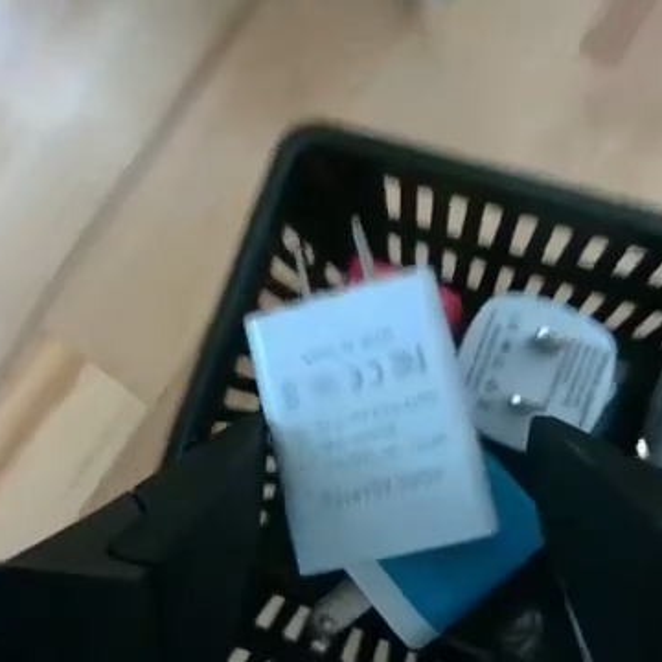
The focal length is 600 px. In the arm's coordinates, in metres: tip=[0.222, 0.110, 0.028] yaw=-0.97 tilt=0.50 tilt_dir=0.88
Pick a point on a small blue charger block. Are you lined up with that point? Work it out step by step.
Small blue charger block: at (423, 587)
Spot straight below the gripper: (415, 433)
Gap right in the image ≈ 0.003 m
Gap up in the image ≈ -0.027 m
Image right, in the arm's axes = (cos(yaw), sin(yaw)) = (cos(-0.97), sin(-0.97)) = (0.565, -0.825)
Image up, in the arm's axes = (-sin(yaw), cos(yaw)) = (0.825, 0.565)
Move = gap right × image right + gap up × image up = 0.003 × (0.565, -0.825) + (-0.027) × (0.825, 0.565) = (-0.021, -0.018) m
New position = tip + move = (0.222, 0.110) + (-0.021, -0.018) = (0.201, 0.092) m
Distance to move = √((-0.021)² + (-0.018)²) = 0.028 m
Lined up (within 0.02 m)? 0.028 ≥ 0.02, so no
